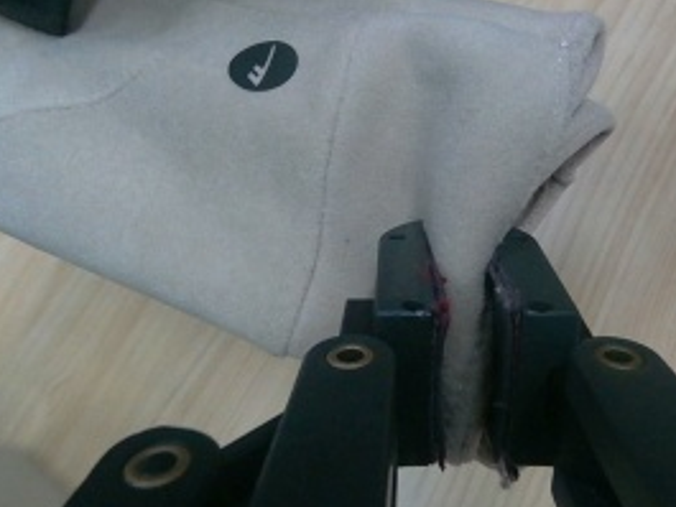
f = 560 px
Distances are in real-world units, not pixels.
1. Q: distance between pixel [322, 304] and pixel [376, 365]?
4.7cm
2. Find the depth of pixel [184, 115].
13.5cm
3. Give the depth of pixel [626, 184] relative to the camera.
22.2cm
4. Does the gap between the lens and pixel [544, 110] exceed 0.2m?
no
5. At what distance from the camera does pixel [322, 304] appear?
11.5cm
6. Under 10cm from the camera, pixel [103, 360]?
no
